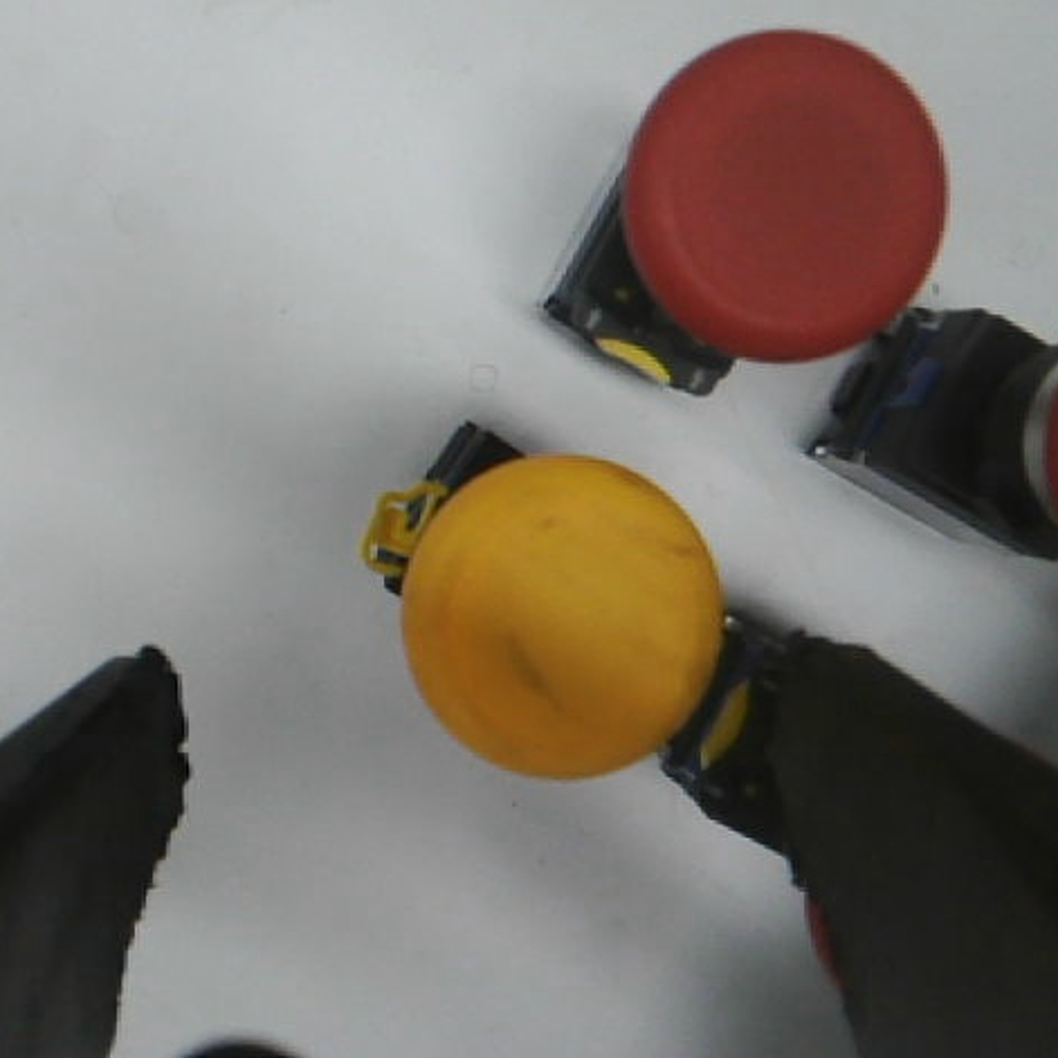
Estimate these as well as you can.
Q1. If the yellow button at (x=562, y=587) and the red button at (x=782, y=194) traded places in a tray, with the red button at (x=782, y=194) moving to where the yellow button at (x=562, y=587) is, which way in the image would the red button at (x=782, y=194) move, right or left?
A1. Left.

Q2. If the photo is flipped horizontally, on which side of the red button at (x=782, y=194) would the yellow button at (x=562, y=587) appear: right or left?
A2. Right.

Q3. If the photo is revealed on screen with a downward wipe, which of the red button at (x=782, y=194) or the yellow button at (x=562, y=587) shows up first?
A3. The red button.

